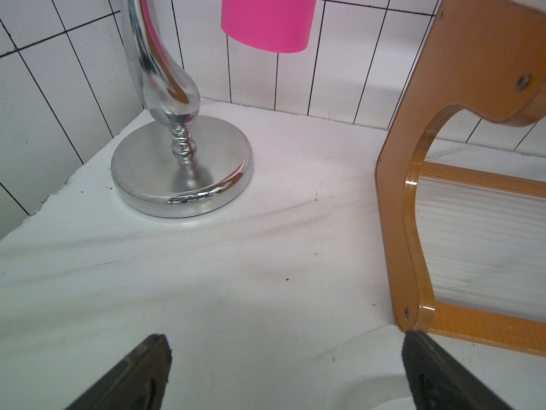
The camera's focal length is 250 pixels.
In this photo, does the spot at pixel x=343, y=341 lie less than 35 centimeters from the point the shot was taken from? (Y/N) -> Y
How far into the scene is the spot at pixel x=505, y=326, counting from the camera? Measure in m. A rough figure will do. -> Approximately 0.17 meters
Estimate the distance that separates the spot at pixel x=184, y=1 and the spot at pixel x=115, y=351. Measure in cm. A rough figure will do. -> Approximately 39 centimeters
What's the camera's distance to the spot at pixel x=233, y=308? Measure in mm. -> Approximately 183 millimeters
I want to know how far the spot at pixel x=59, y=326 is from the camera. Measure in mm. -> Approximately 168 millimeters
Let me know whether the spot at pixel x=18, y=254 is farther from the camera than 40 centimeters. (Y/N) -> N
